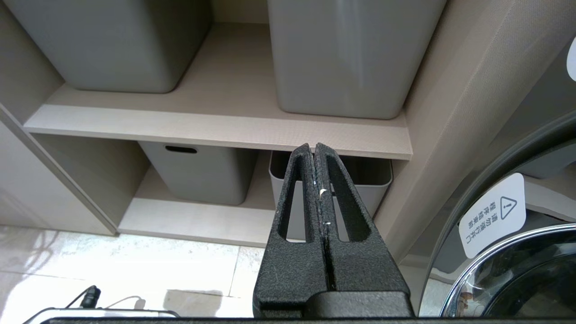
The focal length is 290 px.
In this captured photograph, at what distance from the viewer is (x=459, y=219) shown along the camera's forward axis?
0.325 metres

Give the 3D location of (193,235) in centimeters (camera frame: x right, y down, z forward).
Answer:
(-28.0, 22.0, 85.6)

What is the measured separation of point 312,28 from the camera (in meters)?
0.422

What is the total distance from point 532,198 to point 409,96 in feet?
1.125

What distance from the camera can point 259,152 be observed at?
101.2 centimetres

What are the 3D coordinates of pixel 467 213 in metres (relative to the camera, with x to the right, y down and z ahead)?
(0.195, 0.057, 0.308)

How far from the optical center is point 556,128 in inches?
8.07

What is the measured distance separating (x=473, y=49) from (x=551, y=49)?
70 millimetres

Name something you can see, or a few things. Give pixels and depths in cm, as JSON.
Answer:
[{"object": "round appliance door", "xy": [509, 252], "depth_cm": 24.2}]

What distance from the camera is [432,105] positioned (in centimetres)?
43.4

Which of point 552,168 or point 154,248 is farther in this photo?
point 154,248

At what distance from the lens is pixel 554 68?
0.222 meters

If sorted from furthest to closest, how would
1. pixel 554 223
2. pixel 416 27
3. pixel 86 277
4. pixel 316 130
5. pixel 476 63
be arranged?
pixel 86 277 → pixel 316 130 → pixel 416 27 → pixel 476 63 → pixel 554 223

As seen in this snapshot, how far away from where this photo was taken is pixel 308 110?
549 millimetres

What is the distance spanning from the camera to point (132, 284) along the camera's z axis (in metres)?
0.796

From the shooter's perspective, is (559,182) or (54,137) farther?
(54,137)

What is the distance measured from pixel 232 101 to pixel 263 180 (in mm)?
412

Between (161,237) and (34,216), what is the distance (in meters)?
0.353
